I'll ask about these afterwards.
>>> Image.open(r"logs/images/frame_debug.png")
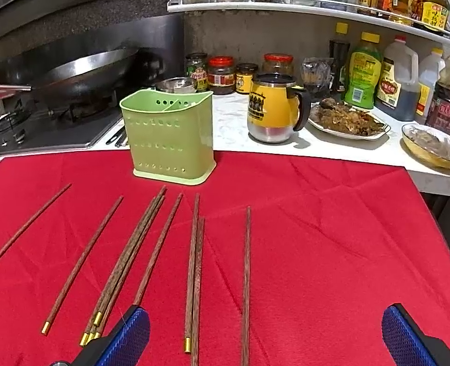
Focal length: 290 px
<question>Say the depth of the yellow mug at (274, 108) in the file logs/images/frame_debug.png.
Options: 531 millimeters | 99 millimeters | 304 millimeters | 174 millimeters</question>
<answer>531 millimeters</answer>
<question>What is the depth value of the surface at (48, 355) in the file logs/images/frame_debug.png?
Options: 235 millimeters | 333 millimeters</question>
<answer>235 millimeters</answer>
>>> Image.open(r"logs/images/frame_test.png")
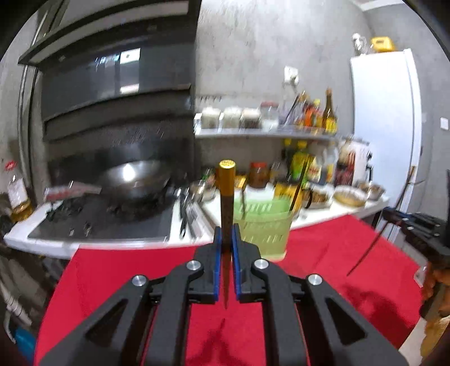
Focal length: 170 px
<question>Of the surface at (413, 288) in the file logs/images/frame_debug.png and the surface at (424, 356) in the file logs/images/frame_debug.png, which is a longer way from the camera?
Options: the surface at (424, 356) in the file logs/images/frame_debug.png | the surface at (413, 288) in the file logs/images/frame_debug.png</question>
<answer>the surface at (413, 288) in the file logs/images/frame_debug.png</answer>
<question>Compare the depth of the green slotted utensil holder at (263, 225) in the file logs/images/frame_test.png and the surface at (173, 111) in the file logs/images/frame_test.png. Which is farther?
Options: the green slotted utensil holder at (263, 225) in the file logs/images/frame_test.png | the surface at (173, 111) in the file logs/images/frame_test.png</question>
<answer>the surface at (173, 111) in the file logs/images/frame_test.png</answer>
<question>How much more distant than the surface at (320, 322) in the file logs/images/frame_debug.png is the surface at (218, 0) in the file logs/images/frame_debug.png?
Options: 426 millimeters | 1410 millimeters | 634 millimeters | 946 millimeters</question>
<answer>426 millimeters</answer>
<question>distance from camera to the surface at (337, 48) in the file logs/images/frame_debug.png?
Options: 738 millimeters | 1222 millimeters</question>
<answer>738 millimeters</answer>
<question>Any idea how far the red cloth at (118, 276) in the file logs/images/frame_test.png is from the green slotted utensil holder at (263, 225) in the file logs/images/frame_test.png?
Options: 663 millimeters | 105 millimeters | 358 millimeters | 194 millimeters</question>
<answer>358 millimeters</answer>
